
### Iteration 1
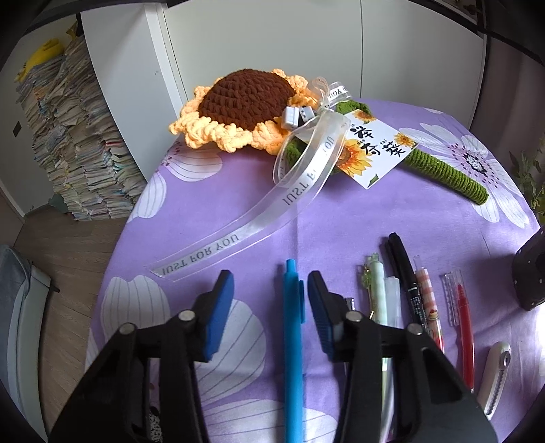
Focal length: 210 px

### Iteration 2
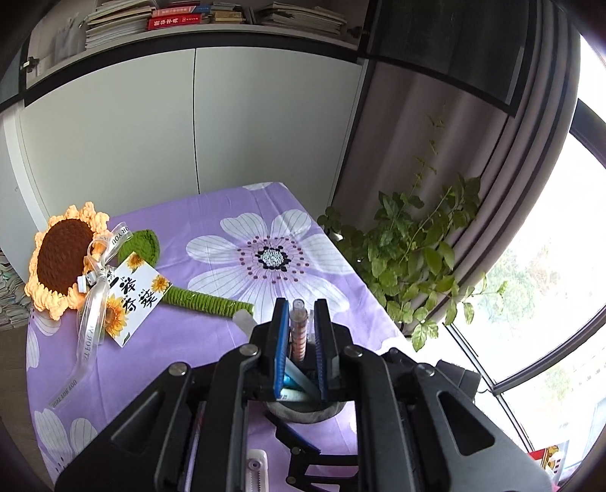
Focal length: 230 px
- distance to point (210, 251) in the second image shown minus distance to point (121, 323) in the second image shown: 14.0 cm.
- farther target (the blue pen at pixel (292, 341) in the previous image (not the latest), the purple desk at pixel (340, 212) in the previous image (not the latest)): The purple desk.
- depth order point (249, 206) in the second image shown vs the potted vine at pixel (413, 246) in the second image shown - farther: The potted vine at pixel (413, 246) in the second image shown.
